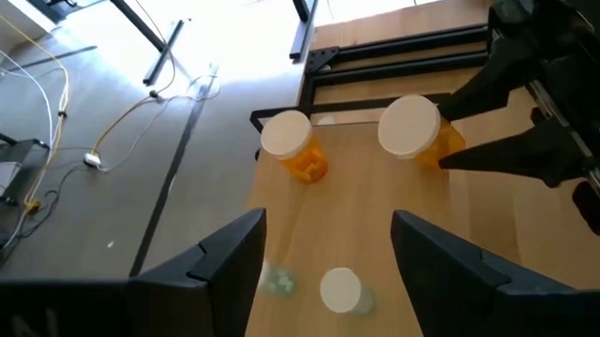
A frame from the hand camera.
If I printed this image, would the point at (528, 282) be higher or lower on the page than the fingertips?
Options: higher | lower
lower
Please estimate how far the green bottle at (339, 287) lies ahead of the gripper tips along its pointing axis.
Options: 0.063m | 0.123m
0.063m
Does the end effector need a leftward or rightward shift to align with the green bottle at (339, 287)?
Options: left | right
right
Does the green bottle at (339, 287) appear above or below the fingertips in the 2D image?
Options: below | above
below
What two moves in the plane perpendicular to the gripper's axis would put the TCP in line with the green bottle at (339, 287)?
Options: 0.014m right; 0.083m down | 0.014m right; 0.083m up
0.014m right; 0.083m down
